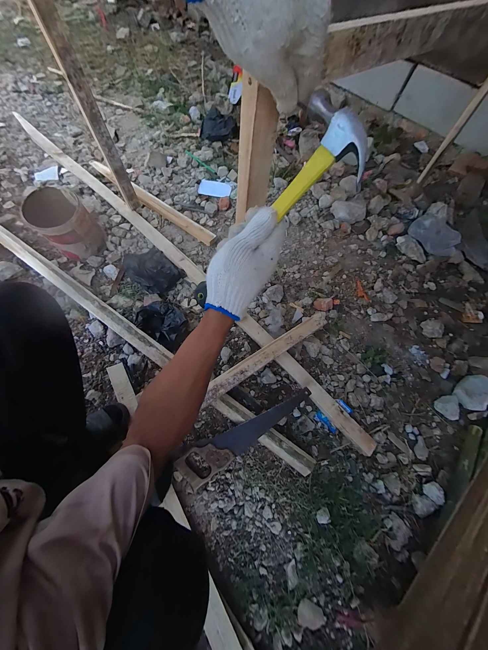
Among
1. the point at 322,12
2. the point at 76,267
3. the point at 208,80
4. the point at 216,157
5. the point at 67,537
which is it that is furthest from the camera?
the point at 208,80

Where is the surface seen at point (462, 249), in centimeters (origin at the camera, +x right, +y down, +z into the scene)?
(99.8, -34.2, 101.2)

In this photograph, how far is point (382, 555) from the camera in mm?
576

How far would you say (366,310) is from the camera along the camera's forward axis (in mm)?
880

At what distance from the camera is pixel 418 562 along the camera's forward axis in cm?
57.8

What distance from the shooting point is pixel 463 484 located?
61.8cm

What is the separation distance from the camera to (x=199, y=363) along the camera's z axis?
11.23 inches

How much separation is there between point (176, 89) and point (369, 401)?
1.980 m

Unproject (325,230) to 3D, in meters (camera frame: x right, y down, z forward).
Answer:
(0.374, -0.435, 1.024)

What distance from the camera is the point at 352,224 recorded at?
1049mm

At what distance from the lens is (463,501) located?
58.7 centimetres

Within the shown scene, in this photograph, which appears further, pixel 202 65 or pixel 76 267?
pixel 202 65

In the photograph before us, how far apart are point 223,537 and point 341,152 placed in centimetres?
80.0

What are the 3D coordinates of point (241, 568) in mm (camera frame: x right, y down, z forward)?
(-7, 593, 539)

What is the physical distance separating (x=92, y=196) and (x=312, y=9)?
1.137 meters

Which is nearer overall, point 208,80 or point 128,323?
point 128,323

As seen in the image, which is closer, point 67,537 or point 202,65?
point 67,537

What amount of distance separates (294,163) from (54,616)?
5.034 ft

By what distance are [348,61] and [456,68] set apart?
143.7 centimetres

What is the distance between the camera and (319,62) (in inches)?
7.98

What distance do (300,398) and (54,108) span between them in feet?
6.540

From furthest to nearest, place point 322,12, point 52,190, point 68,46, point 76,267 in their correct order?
1. point 76,267
2. point 52,190
3. point 68,46
4. point 322,12

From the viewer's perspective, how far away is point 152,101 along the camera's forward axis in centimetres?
128.7
